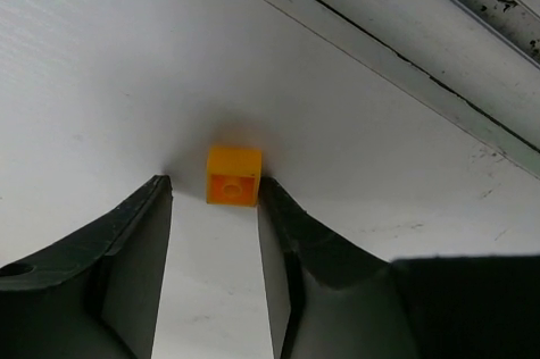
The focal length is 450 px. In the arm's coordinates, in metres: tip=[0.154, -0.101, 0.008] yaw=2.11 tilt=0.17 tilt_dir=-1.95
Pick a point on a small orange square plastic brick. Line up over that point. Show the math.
Small orange square plastic brick: at (233, 166)
Spot straight below the gripper: (211, 186)
Error right in the picture ≈ 0.008 m
Error up in the picture ≈ 0.015 m
Picture right, in the arm's axes = (cos(yaw), sin(yaw)) = (cos(2.11), sin(2.11)) = (-0.513, 0.858)
Picture up, in the arm's axes = (-sin(yaw), cos(yaw)) = (-0.858, -0.513)
Move = error right * picture right + error up * picture up = 0.008 * (-0.513, 0.858) + 0.015 * (-0.858, -0.513) = (-0.017, -0.001) m
Target = tip + move = (0.154, -0.101) + (-0.017, -0.001) = (0.137, -0.102) m
Length of the move = sqrt((-0.017)^2 + (-0.001)^2) = 0.017 m
Lined up before the move (within 0.02 m)? 0.017 < 0.02, so yes
